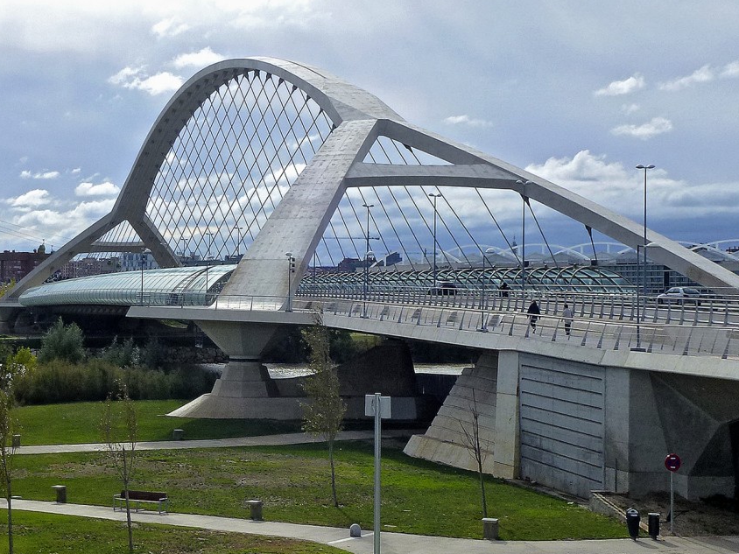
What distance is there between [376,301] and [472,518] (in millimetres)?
26047

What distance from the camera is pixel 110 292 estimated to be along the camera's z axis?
237 ft

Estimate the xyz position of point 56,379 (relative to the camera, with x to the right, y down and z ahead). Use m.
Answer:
(-15.16, 4.96, 49.28)

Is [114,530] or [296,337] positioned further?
[296,337]

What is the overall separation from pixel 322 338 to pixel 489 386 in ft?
20.9

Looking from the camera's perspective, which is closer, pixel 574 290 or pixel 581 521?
pixel 581 521

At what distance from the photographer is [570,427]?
29.7 m

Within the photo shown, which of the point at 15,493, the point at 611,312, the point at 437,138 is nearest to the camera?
the point at 15,493

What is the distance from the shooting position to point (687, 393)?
2556cm

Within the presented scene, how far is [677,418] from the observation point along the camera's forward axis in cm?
2606

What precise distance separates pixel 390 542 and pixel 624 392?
25.6ft

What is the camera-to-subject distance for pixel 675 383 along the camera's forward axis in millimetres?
25671

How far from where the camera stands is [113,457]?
26.7 meters

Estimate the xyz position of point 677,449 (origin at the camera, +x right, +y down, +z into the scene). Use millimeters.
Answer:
(8062, 4519, 26201)

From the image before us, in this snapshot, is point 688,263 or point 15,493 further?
point 688,263

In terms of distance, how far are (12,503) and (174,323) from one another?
177 feet

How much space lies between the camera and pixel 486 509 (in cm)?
2636

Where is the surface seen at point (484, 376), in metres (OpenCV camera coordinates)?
(4.31, 3.73, 37.53)

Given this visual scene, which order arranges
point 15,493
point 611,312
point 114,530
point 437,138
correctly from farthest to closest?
1. point 437,138
2. point 611,312
3. point 15,493
4. point 114,530

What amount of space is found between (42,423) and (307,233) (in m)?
20.1

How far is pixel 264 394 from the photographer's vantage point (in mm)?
51741

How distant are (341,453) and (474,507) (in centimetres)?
1209

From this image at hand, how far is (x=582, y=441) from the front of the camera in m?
29.0
